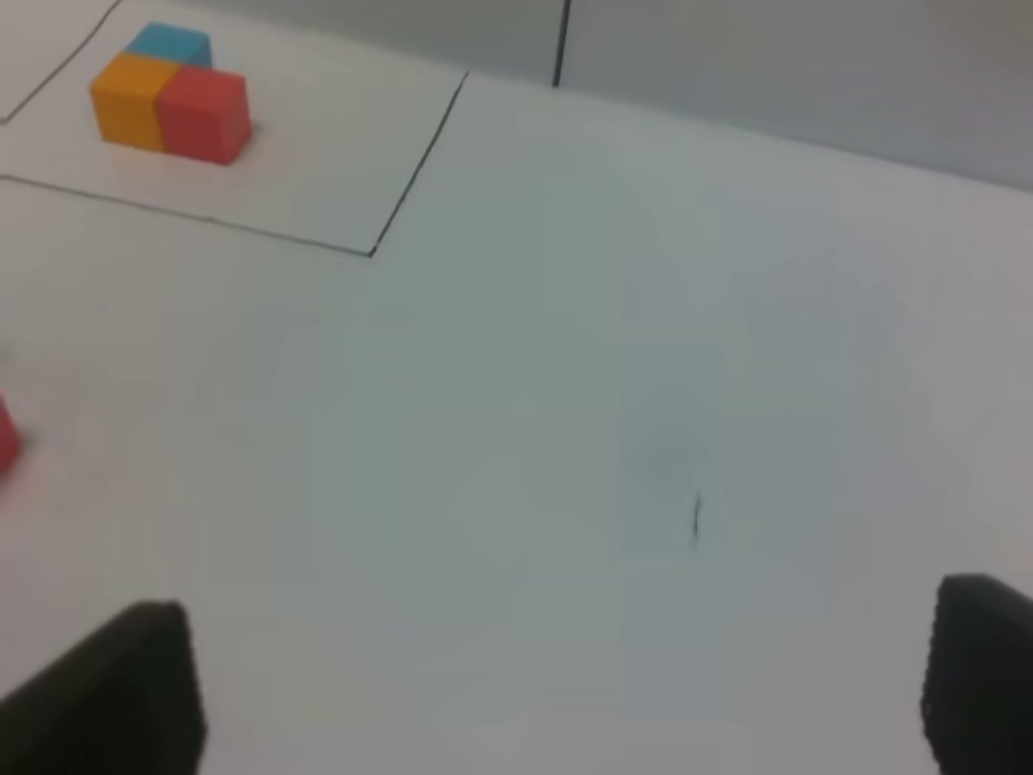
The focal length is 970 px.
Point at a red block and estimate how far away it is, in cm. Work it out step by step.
Location: (202, 105)
Opposite edges: (157, 106), (251, 123)
Span in pixels = √((251 − 157)² + (123 − 106)²) = 96 px
Physical span ≈ 5.7 cm
Distance from the camera = focal length × physical span / span in pixels = 970 × 5.7 / 96 = 57.6 cm
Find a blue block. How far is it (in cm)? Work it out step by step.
Location: (163, 41)
Opposite edges: (137, 36), (210, 51)
Span in pixels = √((210 − 137)² + (51 − 36)²) = 75 px
Physical span ≈ 4.7 cm
Distance from the camera = focal length × physical span / span in pixels = 970 × 4.7 / 75 = 60.8 cm
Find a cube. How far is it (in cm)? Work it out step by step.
Location: (123, 92)
Opposite edges: (122, 142), (139, 55)
Span in pixels = √((139 − 122)² + (142 − 55)²) = 89 px
Physical span ≈ 5.6 cm
Distance from the camera = focal length × physical span / span in pixels = 970 × 5.6 / 89 = 61.0 cm
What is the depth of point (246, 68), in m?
0.701
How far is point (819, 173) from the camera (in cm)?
66.7
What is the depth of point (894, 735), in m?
0.384
